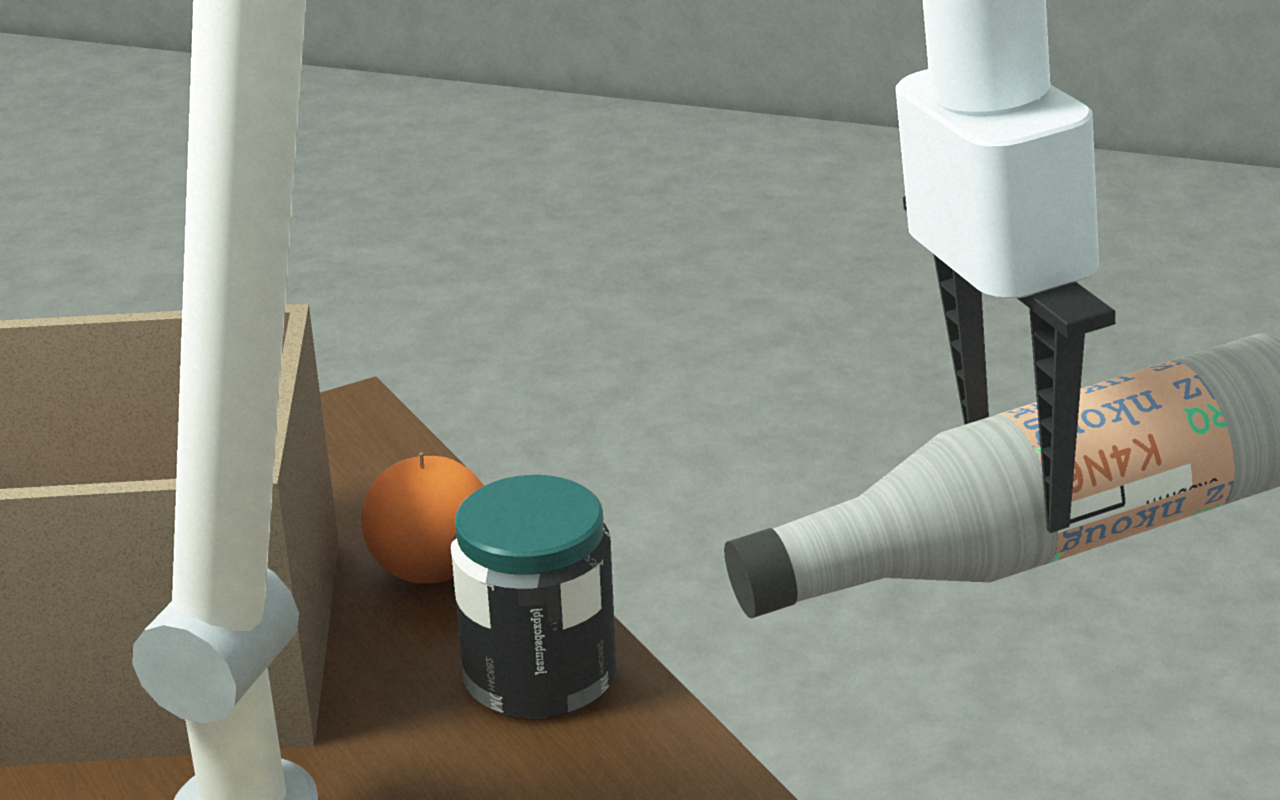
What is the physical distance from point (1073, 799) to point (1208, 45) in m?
1.95

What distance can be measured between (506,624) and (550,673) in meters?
0.04

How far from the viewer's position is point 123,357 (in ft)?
3.95

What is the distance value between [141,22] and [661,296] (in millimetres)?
1788

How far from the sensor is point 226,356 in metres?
0.87

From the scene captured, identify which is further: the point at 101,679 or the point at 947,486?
the point at 101,679

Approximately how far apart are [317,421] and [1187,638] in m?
1.72

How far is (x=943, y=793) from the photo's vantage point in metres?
2.41

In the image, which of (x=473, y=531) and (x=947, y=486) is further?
(x=473, y=531)

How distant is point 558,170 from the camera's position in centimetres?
403.7

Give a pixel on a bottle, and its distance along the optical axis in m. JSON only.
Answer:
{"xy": [995, 488], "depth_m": 0.751}

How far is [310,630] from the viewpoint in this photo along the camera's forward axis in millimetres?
1128

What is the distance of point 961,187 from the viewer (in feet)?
2.28

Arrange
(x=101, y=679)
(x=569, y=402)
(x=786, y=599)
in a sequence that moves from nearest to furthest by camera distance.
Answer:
(x=786, y=599), (x=101, y=679), (x=569, y=402)

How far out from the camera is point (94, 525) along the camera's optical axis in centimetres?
103.7

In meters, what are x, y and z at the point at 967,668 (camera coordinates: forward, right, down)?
(2.612, 0.419, 0.343)

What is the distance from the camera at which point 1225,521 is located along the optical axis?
288.6 centimetres

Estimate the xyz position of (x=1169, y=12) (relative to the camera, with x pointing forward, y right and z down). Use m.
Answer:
(3.868, 1.002, -0.733)
